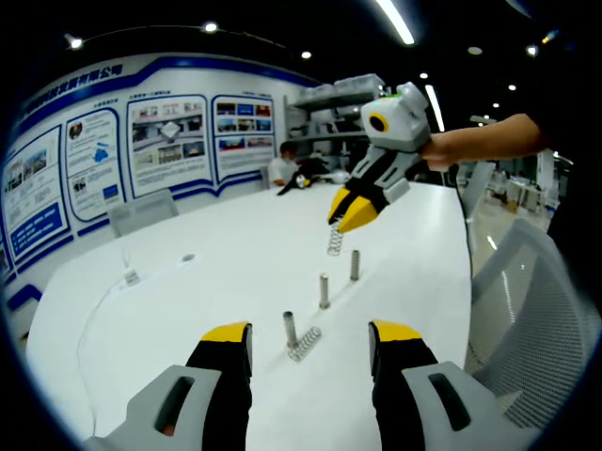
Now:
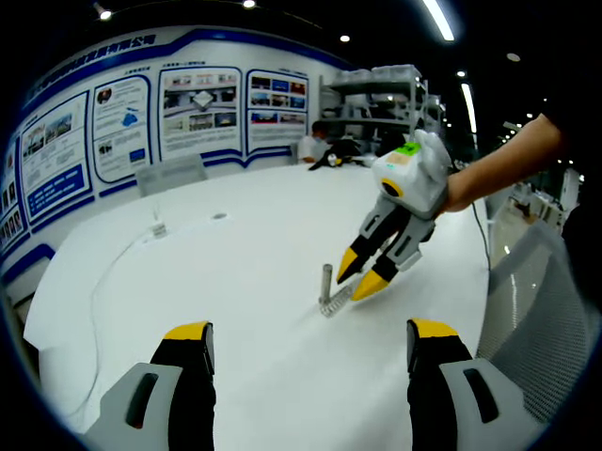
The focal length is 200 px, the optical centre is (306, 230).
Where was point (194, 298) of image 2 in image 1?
[169, 349]
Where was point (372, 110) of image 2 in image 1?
[339, 124]
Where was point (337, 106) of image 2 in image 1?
[303, 125]
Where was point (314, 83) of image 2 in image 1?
[279, 103]
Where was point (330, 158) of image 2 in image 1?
[299, 180]
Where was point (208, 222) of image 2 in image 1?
[178, 265]
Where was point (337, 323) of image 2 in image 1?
[308, 366]
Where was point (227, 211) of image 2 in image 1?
[195, 252]
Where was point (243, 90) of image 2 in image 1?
[209, 118]
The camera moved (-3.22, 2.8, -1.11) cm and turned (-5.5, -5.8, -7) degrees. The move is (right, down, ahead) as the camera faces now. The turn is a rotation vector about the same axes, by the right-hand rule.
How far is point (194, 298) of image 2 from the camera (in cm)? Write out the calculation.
Match in image 1: (169, 349)
Lens distortion: too large to triangulate
Depth by eye ≈ 24.1 cm
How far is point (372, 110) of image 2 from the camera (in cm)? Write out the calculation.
Match in image 1: (339, 124)
Lens distortion: too large to triangulate
Depth by eye ≈ 207.5 cm
